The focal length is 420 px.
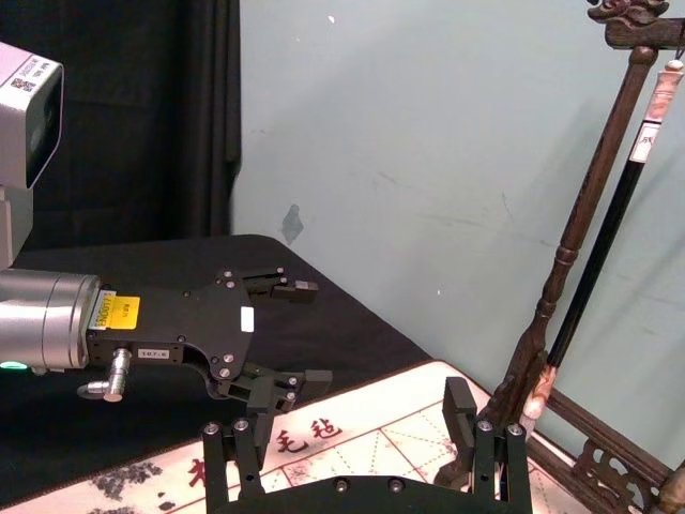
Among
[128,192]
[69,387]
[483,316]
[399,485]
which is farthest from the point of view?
[128,192]

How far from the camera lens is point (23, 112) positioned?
0.144 meters

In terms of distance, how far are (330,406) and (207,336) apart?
183mm

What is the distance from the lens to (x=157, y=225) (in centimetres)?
90.1

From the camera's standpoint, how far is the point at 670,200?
1.012 ft

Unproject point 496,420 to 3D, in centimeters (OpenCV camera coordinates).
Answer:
(11.8, 12.3, 31.6)

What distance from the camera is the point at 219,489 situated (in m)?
0.117

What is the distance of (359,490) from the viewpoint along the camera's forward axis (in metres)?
0.102

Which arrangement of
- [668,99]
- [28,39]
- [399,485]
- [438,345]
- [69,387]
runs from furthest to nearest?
[28,39], [438,345], [69,387], [668,99], [399,485]

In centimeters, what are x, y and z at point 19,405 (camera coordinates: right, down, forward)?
(-26.9, 12.5, 35.1)

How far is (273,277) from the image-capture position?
317mm

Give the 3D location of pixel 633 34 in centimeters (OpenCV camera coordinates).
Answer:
(16.2, -12.3, 23.1)

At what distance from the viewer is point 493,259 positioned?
0.436 m

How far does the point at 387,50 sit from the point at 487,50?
0.144 metres

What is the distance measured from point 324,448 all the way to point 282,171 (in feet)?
1.700

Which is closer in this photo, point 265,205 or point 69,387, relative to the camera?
point 69,387

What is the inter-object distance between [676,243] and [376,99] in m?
0.366

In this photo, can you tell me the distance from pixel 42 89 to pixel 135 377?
314 millimetres

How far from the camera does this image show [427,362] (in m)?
0.485

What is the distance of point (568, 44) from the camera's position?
35.4 cm

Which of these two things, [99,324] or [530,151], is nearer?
[99,324]

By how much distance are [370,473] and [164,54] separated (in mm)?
817
